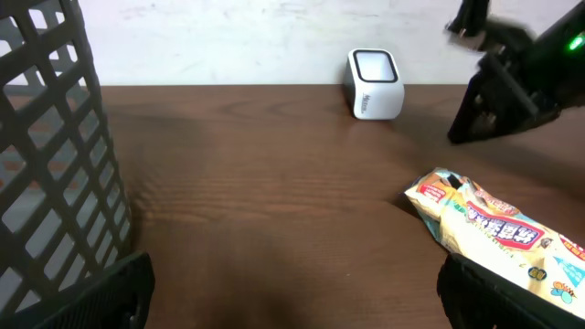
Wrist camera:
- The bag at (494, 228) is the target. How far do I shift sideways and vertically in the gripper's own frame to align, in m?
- 0.22 metres right and 0.13 metres down.
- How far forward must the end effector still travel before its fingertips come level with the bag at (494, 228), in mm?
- 186 millimetres.
